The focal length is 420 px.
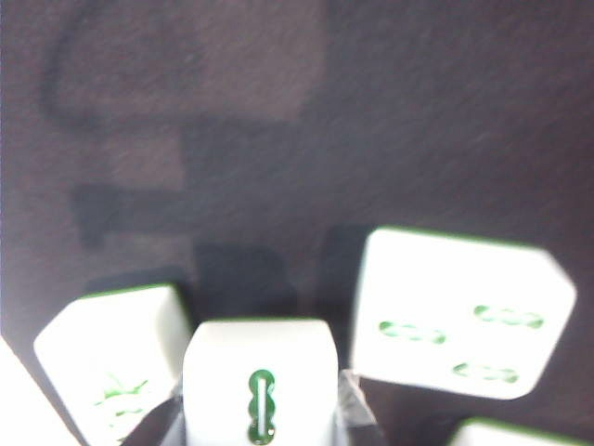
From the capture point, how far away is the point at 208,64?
0.330ft

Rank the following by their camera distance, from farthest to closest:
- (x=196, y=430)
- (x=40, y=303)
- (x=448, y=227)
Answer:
(x=40, y=303) → (x=448, y=227) → (x=196, y=430)

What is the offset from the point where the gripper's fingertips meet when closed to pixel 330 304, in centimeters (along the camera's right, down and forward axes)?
(1.7, -1.4, 3.1)

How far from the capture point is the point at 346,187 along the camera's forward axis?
0.11 m

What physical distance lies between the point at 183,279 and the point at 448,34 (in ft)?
0.32

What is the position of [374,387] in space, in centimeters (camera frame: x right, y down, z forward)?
(2.3, 5.3, 13.8)

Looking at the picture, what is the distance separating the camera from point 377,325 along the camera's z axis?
0.10 m

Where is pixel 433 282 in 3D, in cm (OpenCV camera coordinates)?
(3.0, 1.3, 9.7)

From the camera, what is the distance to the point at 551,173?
0.10 m

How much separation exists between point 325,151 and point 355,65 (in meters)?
0.02

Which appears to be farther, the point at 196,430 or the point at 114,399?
the point at 114,399

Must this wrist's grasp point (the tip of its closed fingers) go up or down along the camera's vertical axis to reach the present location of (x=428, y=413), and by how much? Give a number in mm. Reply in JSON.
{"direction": "down", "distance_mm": 25}

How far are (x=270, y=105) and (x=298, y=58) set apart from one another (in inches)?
0.50

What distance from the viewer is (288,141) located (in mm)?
106

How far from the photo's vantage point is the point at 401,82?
97 millimetres

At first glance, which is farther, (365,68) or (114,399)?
(114,399)

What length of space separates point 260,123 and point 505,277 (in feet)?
0.22

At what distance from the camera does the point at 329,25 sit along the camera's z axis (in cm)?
9.4

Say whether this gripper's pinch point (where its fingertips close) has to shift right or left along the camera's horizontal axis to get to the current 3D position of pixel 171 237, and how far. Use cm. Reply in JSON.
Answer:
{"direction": "left", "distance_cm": 2.9}

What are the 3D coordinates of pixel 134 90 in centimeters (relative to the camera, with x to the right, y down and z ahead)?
(-4.2, -3.3, 10.5)

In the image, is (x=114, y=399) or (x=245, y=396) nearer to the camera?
(x=245, y=396)

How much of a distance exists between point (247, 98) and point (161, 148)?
27 millimetres

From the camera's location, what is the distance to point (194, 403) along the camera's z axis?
0.09 m

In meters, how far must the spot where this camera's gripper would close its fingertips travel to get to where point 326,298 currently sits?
0.04

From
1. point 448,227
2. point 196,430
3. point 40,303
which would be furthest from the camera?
point 40,303

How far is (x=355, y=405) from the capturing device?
0.277 feet

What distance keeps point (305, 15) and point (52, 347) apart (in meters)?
0.11
